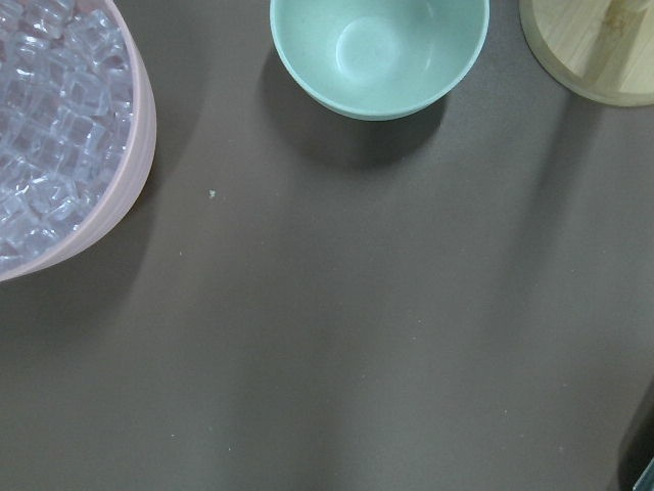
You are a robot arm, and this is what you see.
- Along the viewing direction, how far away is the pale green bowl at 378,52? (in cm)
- Maybe 33.9 centimeters.
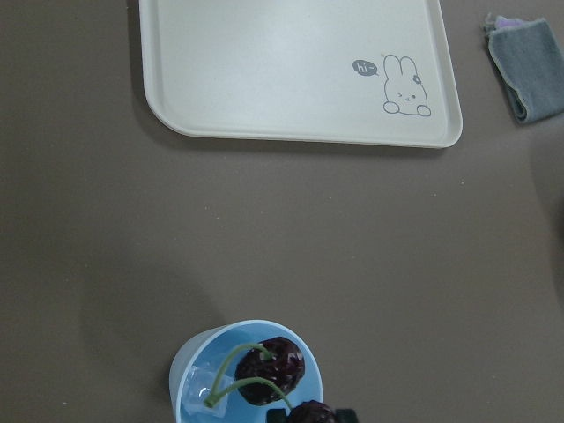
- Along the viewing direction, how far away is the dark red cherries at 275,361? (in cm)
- Maybe 20.2 centimeters.
